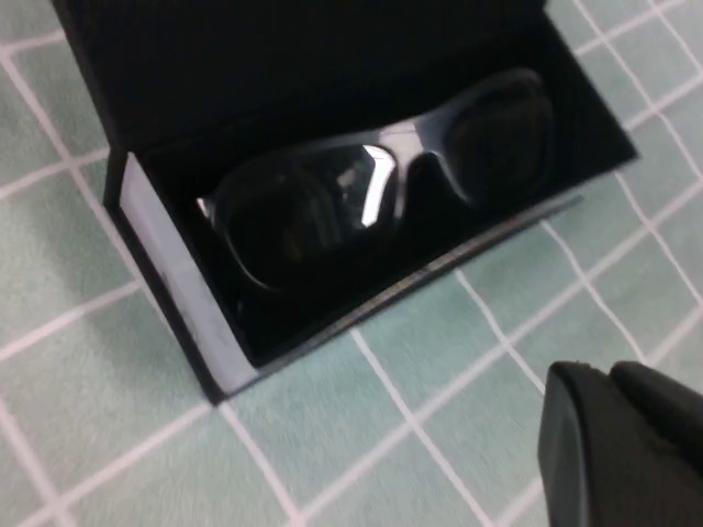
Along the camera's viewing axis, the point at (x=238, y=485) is 183mm out.
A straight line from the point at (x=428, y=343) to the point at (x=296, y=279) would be 64mm long.
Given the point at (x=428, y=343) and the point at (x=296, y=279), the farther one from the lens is the point at (x=428, y=343).
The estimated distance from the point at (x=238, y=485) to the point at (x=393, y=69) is 128mm.
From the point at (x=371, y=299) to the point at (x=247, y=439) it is 54mm.
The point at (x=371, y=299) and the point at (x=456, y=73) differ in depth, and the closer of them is the point at (x=371, y=299).
